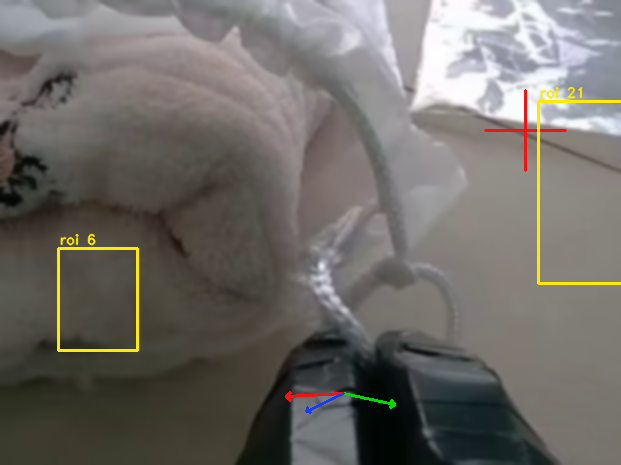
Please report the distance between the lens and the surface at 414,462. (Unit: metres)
0.065

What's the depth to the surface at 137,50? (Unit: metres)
0.103

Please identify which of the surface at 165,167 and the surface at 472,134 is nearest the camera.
surface at 165,167

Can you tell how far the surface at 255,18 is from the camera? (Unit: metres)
0.098

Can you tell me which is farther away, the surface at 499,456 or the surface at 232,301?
surface at 232,301

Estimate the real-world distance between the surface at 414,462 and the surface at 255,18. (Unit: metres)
0.060

